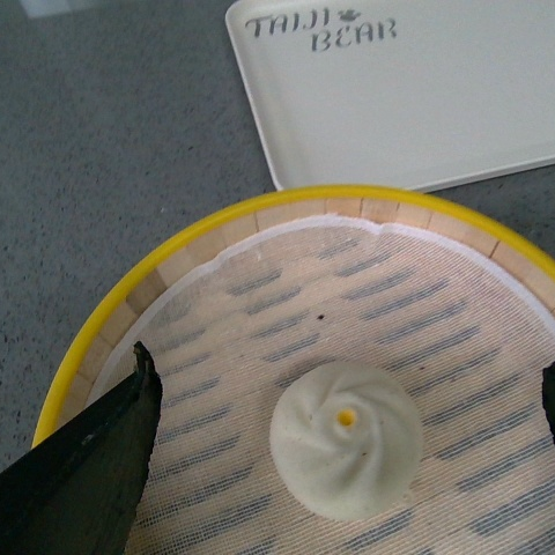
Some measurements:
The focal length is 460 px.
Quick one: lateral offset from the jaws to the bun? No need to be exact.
right by 5 millimetres

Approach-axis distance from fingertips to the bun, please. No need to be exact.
33 millimetres

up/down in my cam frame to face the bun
down

